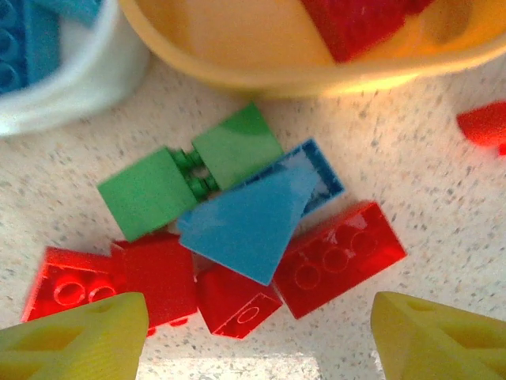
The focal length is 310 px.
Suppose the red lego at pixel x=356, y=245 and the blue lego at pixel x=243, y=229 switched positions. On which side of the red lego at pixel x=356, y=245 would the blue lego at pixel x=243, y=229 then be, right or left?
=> right
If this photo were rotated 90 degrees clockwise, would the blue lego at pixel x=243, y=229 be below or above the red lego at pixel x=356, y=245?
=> above
